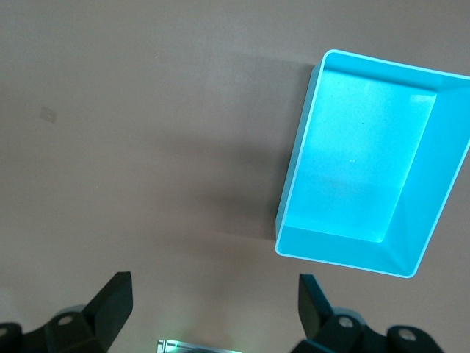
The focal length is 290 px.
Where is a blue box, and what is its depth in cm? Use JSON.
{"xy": [380, 146], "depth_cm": 51.6}
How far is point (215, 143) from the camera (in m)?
0.520
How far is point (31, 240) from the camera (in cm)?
58.6
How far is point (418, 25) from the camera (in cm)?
45.8
